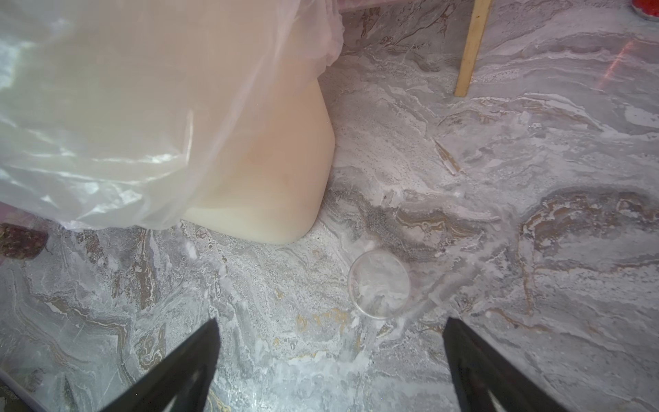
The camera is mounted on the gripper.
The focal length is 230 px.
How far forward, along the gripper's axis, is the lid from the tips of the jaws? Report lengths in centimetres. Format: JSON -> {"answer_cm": 12.6}
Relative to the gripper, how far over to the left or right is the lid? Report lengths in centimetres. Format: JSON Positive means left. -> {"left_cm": -5.1}
